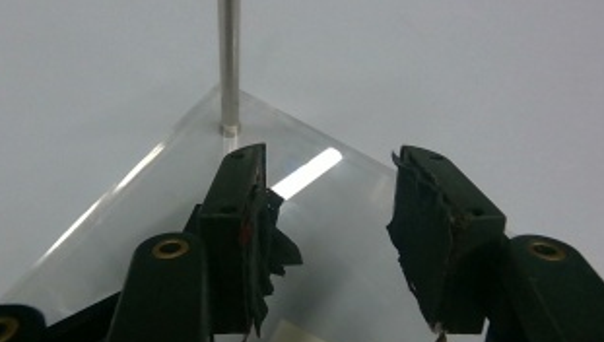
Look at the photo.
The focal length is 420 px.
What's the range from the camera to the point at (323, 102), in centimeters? 17.1
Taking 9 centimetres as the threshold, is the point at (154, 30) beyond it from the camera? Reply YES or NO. YES.
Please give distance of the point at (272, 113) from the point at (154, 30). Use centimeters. 6.9
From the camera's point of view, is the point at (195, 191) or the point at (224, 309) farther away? point at (195, 191)
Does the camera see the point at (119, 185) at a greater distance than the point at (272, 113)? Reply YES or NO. NO.
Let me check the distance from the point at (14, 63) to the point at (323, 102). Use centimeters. 12.4
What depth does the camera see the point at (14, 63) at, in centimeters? 16.2
